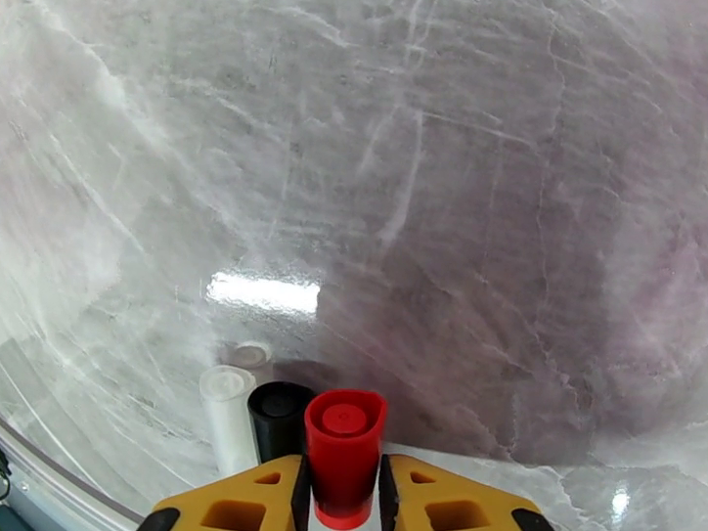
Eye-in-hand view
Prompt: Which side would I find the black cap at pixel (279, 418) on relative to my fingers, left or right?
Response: Left.

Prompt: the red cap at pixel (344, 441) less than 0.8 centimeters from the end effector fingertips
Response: No.

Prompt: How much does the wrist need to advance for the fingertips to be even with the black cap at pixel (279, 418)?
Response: 0.007 meters.

